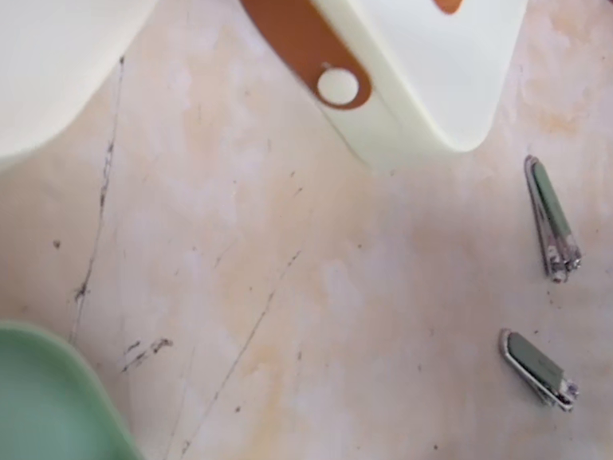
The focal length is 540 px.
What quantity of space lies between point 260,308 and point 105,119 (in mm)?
65

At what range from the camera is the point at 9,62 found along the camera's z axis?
3.06 inches

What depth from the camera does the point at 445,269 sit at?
0.759 ft

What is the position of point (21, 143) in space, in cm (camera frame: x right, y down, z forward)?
(-4.4, -1.3, 7.7)

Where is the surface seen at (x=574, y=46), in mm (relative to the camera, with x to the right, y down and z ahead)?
(133, -89, 354)

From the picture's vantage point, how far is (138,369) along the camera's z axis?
0.393 feet

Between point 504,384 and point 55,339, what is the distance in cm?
21.3

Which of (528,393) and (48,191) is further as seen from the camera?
(528,393)

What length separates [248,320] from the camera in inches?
5.86

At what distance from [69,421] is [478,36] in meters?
0.169

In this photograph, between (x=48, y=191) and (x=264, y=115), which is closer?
(x=48, y=191)

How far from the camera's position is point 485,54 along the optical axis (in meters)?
0.204

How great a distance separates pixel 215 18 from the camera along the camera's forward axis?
0.496ft

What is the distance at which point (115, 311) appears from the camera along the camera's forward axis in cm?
11.7

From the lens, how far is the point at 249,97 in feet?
0.520

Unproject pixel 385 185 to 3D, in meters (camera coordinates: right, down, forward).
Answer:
(0.024, -0.013, 0.205)

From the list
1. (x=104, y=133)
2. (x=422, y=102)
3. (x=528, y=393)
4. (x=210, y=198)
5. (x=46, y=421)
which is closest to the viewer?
(x=46, y=421)

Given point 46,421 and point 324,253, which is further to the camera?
point 324,253

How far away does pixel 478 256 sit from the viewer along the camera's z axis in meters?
0.253

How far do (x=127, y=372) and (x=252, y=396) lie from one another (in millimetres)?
41

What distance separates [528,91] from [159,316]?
0.235 meters

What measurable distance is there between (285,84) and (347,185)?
38mm

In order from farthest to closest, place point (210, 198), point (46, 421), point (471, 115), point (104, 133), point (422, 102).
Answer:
1. point (471, 115)
2. point (422, 102)
3. point (210, 198)
4. point (104, 133)
5. point (46, 421)
